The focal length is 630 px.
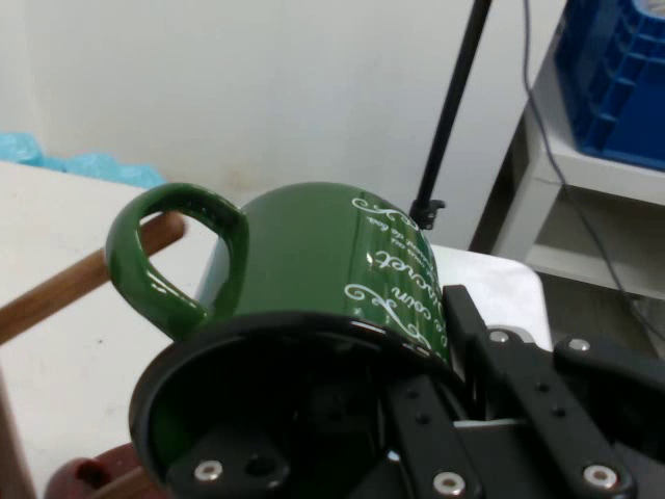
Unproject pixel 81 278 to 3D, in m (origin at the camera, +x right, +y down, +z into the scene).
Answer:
(-0.067, 0.008, 0.169)

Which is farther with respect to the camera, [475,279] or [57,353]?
[475,279]

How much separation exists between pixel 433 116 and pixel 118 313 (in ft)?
2.101

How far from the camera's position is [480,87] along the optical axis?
94.8cm

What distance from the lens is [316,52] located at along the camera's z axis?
0.938 m

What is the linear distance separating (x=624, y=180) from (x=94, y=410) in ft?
2.858

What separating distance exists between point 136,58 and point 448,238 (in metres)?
0.605

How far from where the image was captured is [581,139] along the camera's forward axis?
101.1 centimetres

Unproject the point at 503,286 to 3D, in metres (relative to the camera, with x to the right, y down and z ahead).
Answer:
(0.166, 0.037, 0.616)

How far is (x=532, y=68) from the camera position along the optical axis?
3.081 ft

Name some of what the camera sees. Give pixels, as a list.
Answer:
- green mug [343, 270]

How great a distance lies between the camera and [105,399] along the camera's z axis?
46.5 cm

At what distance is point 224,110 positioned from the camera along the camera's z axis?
1013mm

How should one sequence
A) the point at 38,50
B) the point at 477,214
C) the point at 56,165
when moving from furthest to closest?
the point at 477,214 → the point at 38,50 → the point at 56,165

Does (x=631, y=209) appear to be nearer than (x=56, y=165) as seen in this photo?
No

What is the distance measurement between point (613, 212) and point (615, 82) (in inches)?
17.25

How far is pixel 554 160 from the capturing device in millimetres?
934

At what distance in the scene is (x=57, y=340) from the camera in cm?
49.7
